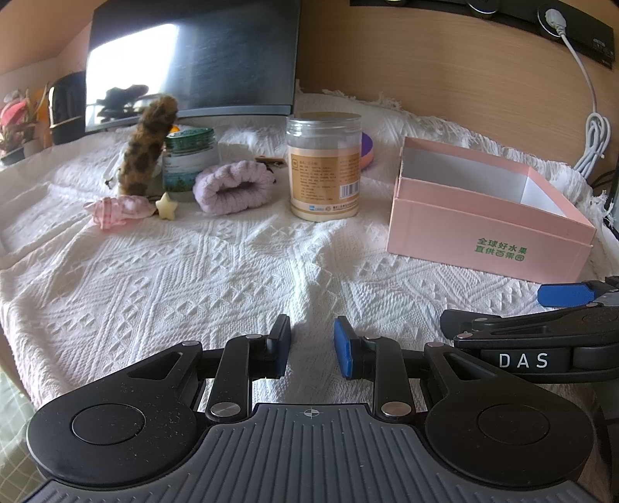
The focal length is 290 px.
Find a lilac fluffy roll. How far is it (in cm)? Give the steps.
Location: (231, 188)
Endpoints: (230, 163), (239, 212)
Apparent size = √((239 - 230)² + (212 - 163)²) = 50 px
Actual size ≈ 5.4 cm
Depth = focal length × actual size / apparent size = 290 × 5.4 / 50 = 31.3 cm
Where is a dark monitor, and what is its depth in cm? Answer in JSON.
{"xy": [193, 58], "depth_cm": 41.3}
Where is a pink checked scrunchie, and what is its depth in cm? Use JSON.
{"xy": [119, 209], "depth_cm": 27.3}
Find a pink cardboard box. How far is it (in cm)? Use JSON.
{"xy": [491, 231], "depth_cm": 19.5}
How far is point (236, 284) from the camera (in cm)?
20.4
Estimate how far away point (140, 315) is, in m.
0.170
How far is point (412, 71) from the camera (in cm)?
39.4
